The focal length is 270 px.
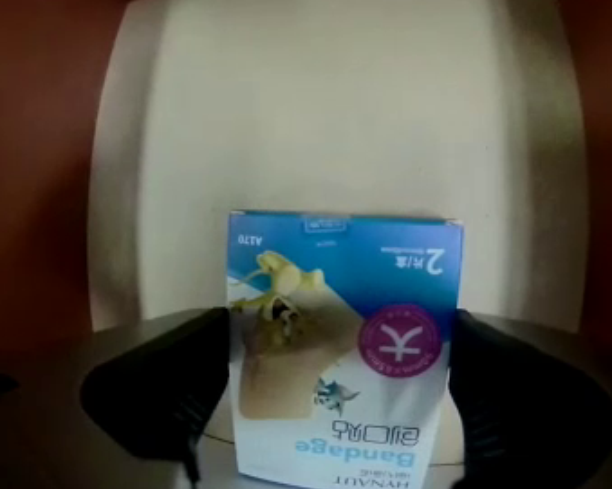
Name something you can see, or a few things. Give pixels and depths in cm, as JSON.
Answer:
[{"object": "open desk drawer", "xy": [342, 92], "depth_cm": 11.5}]

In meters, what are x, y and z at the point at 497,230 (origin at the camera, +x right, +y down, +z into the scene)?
(0.088, -0.003, 0.111)

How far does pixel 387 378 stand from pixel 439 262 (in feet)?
0.156

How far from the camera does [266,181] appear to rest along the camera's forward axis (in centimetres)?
13.0

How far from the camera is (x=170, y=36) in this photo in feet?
0.417

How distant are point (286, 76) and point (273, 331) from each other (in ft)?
0.380

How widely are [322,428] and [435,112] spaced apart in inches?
5.51

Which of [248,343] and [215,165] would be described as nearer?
[248,343]

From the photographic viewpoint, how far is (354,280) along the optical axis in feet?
0.314

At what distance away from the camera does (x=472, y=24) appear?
93 millimetres

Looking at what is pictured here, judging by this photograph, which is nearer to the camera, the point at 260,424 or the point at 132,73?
the point at 260,424

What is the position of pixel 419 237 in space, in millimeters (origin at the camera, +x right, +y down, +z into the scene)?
(38, -1, 89)

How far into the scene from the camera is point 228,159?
13.2cm

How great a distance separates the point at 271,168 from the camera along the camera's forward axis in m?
0.128

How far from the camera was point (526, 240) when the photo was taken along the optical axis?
0.353 feet

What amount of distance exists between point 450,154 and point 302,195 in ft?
0.237

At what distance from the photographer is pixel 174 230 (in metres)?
0.144

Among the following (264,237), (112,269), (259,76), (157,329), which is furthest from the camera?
(112,269)
